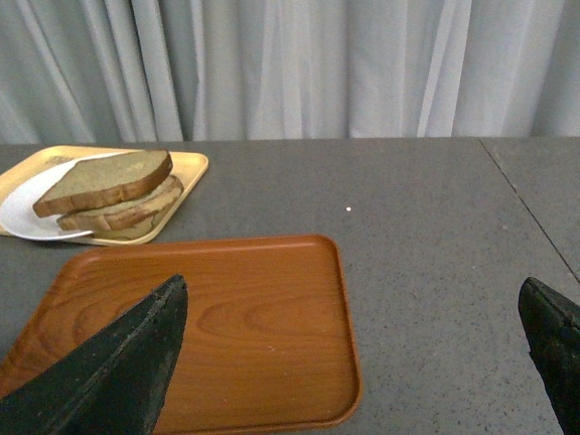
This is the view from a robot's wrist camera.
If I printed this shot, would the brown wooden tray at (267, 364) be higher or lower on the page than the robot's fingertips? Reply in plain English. In the shot, the brown wooden tray at (267, 364) appears lower than the robot's fingertips.
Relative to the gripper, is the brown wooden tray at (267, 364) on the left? Yep
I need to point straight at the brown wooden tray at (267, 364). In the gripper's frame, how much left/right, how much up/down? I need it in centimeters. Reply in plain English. To line the gripper up with the brown wooden tray at (267, 364) in its own frame, it should move 5.4 cm left and 22.7 cm down.
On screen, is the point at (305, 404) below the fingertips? Yep.
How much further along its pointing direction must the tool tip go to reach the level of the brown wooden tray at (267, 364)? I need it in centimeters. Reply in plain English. Along the tool axis, the brown wooden tray at (267, 364) sits beyond the tool tip by 15.1 cm.
